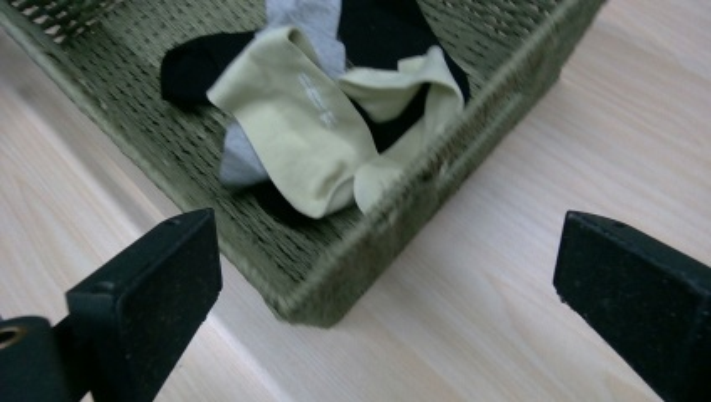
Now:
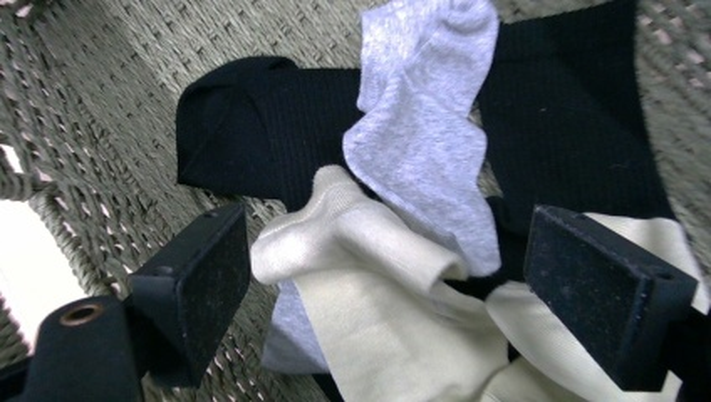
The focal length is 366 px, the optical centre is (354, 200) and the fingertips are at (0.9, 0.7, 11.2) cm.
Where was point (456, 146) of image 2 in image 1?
[327, 49]
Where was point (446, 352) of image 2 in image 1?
[335, 144]
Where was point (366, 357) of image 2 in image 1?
[285, 154]
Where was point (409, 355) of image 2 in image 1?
[312, 150]
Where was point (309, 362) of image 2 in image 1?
[251, 171]
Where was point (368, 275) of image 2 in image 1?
[279, 102]
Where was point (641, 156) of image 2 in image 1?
[428, 38]
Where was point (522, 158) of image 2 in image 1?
[366, 52]
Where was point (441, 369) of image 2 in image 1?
[333, 154]
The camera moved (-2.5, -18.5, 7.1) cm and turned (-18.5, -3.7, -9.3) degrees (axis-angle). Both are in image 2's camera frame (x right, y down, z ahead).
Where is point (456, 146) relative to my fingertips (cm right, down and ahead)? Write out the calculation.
Same point in image 1: (327, 49)
Lens distortion: small
Without the rotation = (327, 49) rotated by (18.5, 3.7, 9.3) degrees = (389, -118)
Shift in y = -118 − 146 = -264 px
Pixels from centre = -118 − 200 = -318 px
Depth = (focal length × move down − pixels from centre × move ahead) / shift = (366 × (-18.5) − (-318) × 7.1) / (-264) = (-6771 − (-2257.8)) / (-264) = -4513.2 / (-264) = 17.1 cm
Right of the camera = (x − centre x) × depth / focal length = (456 − 354) × 17.1 / 366 = 4.8 cm
Down from the camera = (y − centre y) × depth / focal length = (146 − 200) × 17.1 / 366 = -2.5 cm
From the fingertips = (right, down, depth) − fingertips = (4.8, -2.5, 17.1) − (0.9, 0.7, 11.2) = (3.9, -3.2, 5.9) cm
Is that point where the fingertips would close? no
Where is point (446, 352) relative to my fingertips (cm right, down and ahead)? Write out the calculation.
Same point in image 1: (335, 144)
Lens distortion: small
Without the rotation = (335, 144) rotated by (18.5, 3.7, 9.3) degrees = (379, 12)
Shift in y = 12 − 352 = -340 px
Pixels from centre = 12 − 200 = -188 px
Depth = (focal length × move down − pixels from centre × move ahead) / shift = (366 × (-18.5) − (-188) × 7.1) / (-340) = (-6771 − (-1334.8)) / (-340) = -5436.2 / (-340) = 16.0 cm
Right of the camera = (x − centre x) × depth / focal length = (446 − 354) × 16.0 / 366 = 4.0 cm
Down from the camera = (y − centre y) × depth / focal length = (352 − 200) × 16.0 / 366 = 6.6 cm
From the fingertips = (right, down, depth) − fingertips = (4.0, 6.6, 16.0) − (0.9, 0.7, 11.2) = (3.1, 5.9, 4.8) cm
Is that point where the fingertips would close? no
